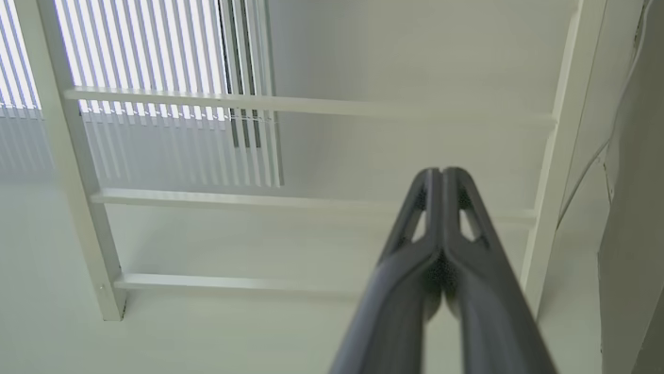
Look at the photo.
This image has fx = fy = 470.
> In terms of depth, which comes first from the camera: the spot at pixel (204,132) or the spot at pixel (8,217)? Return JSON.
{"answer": "spot at pixel (204,132)"}
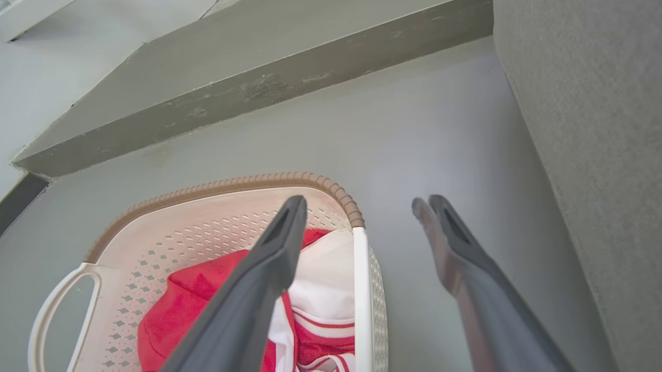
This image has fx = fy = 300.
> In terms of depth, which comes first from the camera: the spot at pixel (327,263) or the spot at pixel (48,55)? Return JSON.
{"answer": "spot at pixel (327,263)"}
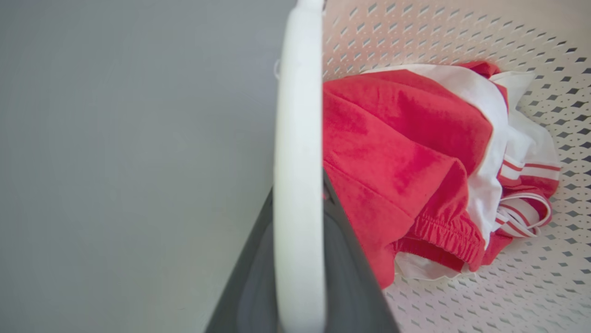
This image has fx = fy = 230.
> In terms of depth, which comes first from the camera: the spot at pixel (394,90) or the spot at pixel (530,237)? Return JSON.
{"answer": "spot at pixel (394,90)"}
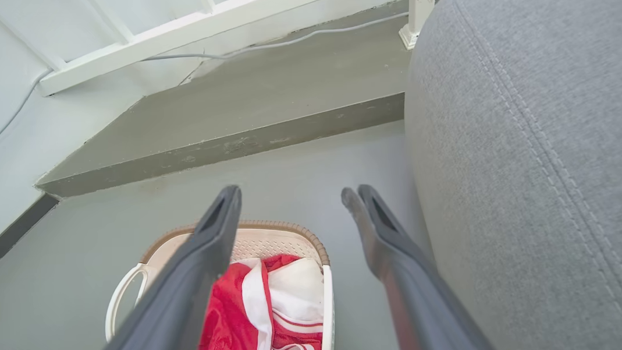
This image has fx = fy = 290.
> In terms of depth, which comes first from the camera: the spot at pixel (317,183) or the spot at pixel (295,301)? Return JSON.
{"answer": "spot at pixel (295,301)"}
